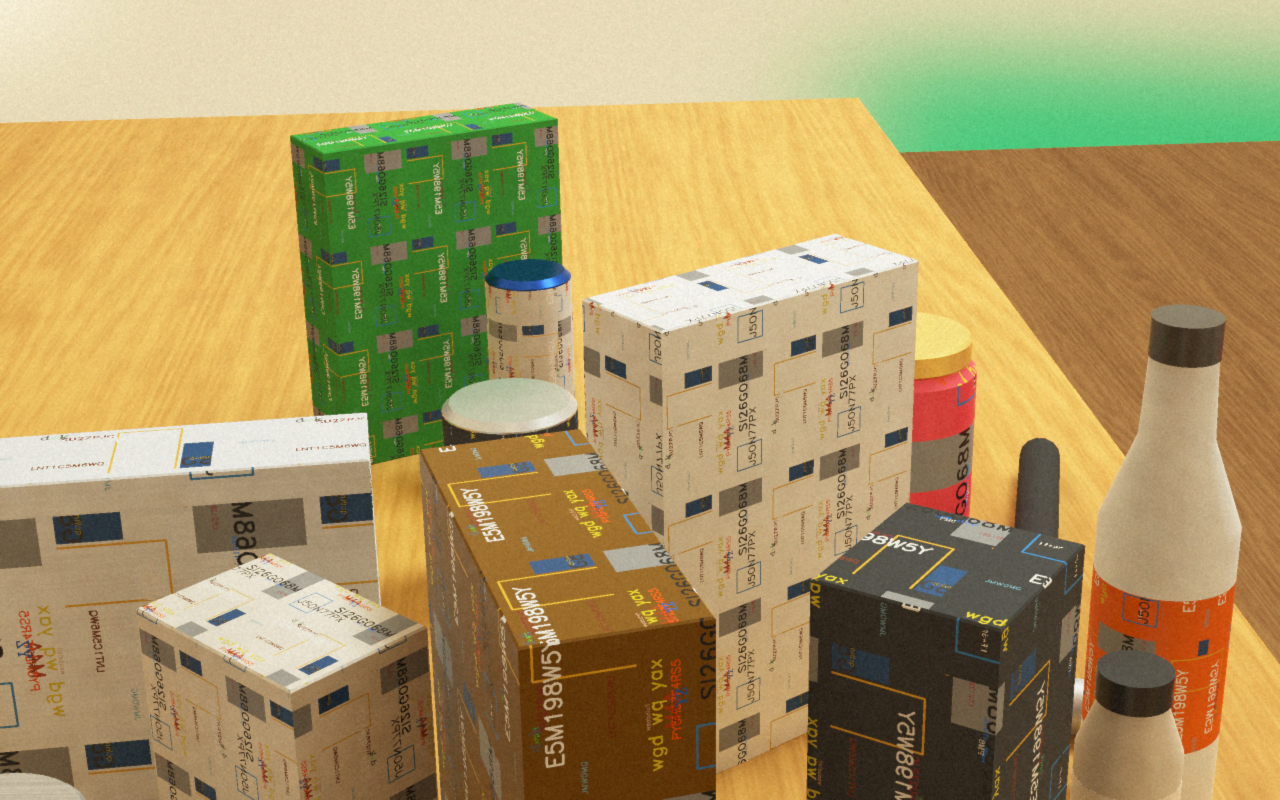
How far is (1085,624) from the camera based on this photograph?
103.0 centimetres

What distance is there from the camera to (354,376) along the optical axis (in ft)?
3.992

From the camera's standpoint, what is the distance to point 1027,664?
639 millimetres

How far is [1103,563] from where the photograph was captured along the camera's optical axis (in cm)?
82.5

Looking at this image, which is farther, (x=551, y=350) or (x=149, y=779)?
(x=551, y=350)

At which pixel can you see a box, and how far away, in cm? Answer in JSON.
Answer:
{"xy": [415, 256], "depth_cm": 121.2}

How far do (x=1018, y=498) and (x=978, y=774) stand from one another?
51.9 centimetres

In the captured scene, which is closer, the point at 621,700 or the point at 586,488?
the point at 621,700

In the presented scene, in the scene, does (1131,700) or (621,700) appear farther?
(1131,700)

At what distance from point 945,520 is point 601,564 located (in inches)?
5.06

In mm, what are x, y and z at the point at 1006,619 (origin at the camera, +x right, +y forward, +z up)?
(117, 617, -70)

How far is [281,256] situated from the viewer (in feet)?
5.477

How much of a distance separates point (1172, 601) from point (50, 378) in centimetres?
88.7

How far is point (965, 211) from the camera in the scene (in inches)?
190.66

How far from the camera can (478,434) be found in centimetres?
101.8

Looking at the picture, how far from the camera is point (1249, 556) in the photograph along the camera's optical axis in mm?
3023

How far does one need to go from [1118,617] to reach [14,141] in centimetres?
157.2

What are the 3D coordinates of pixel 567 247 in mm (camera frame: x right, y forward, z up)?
(-63, 1681, 133)
